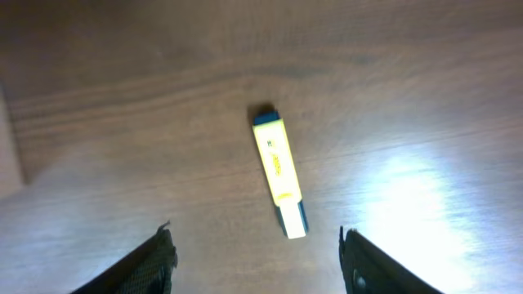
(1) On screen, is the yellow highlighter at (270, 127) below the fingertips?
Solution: no
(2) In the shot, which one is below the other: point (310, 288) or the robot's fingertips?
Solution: point (310, 288)
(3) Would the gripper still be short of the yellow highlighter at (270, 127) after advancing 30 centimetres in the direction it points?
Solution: no
